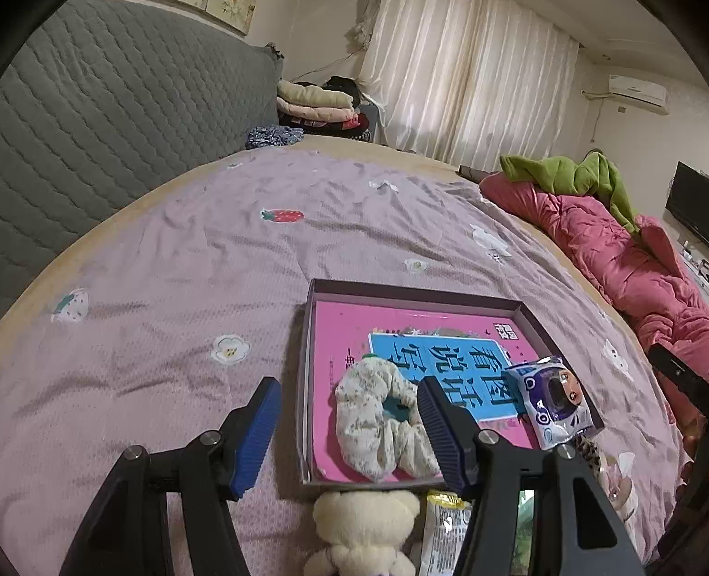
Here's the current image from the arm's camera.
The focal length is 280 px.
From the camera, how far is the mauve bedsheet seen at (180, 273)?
Close to 299 mm.
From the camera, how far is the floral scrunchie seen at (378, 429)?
Close to 175 mm.
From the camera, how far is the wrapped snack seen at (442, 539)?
Close to 113 mm.
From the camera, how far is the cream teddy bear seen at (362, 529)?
Close to 111 mm.
